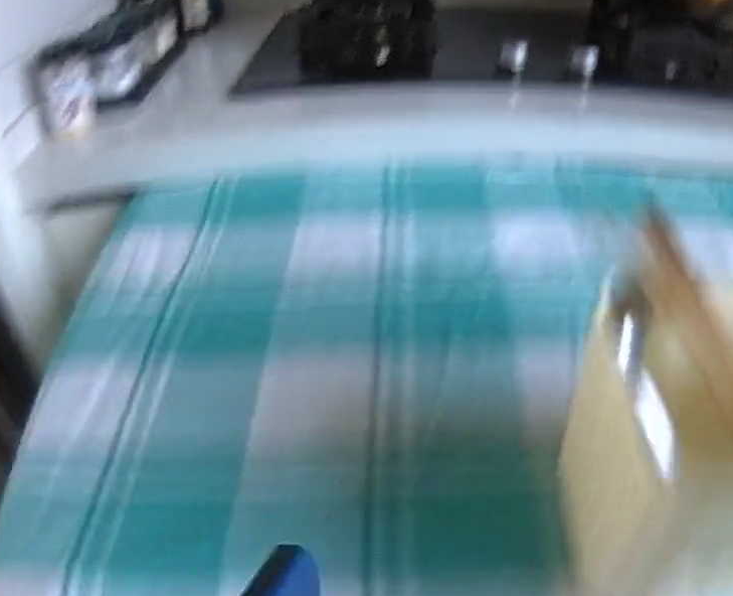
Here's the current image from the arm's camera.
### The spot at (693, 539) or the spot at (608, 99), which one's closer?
The spot at (693, 539)

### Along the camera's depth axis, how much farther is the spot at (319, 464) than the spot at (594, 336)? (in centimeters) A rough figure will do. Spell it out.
Nine centimetres

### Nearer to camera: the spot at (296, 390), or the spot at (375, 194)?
The spot at (296, 390)

